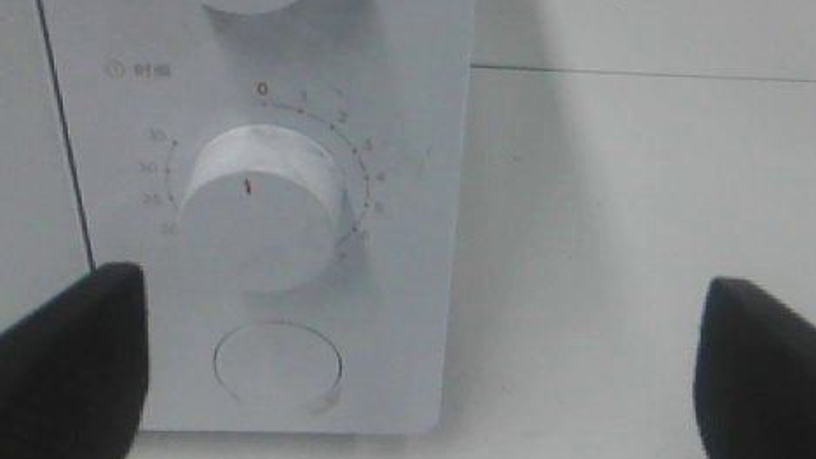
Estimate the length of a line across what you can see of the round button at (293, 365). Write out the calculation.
Real span ≈ 3.4 cm
Edge pixels: (215, 357), (340, 371)
Span in pixels = √((340 − 215)² + (371 − 357)²) = 126 px
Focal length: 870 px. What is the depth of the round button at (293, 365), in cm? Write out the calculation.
Depth = focal length × real span / span in pixels = 870 × 3.4 / 126 = 23.5 cm
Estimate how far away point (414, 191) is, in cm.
20.8
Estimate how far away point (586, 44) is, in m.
0.499
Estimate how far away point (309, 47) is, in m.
0.185
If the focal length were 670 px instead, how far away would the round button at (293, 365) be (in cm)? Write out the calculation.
Depth = focal length × real span / span in pixels = 670 × 3.4 / 126 = 18.1 cm
